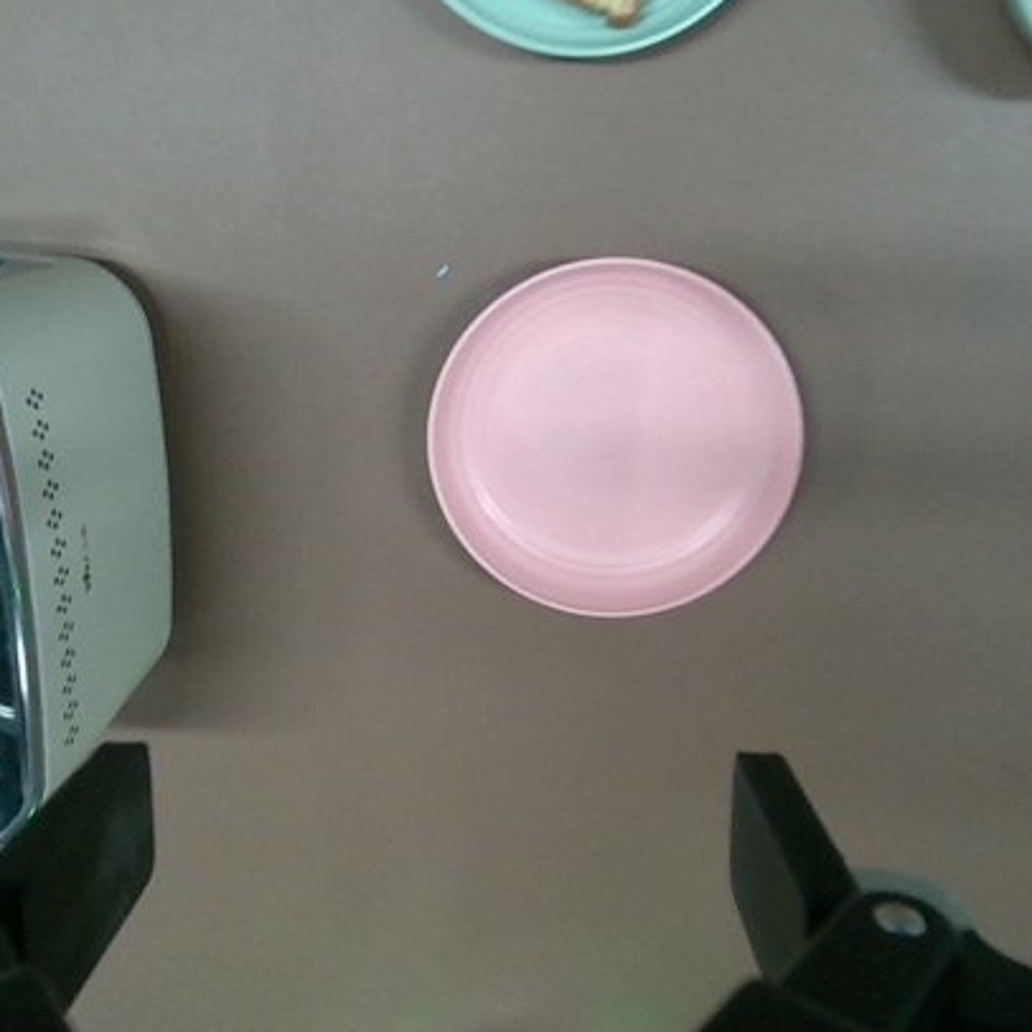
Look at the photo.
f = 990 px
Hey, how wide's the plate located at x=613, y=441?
I'd estimate 202 mm.
